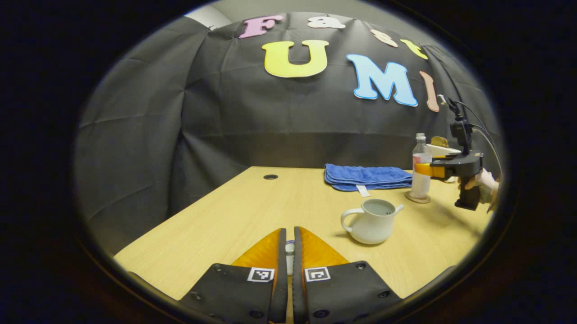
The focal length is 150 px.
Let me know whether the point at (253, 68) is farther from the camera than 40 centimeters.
yes
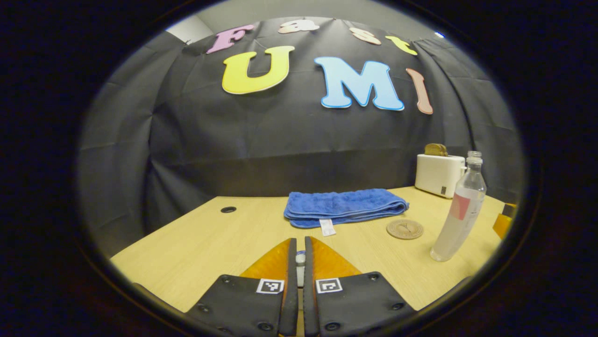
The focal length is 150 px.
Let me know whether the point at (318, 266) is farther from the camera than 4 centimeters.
yes
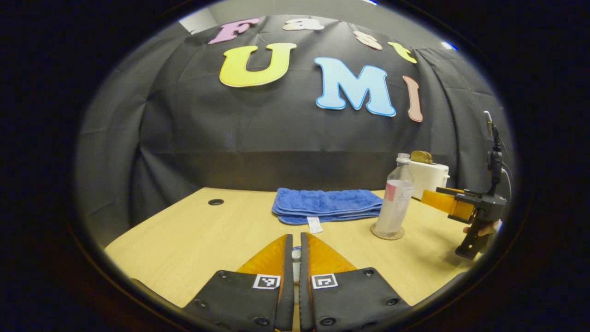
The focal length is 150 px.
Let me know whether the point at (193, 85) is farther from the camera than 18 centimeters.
yes
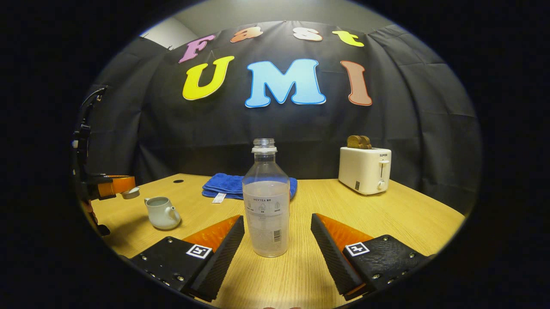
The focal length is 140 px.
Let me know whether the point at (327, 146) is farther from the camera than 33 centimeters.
yes
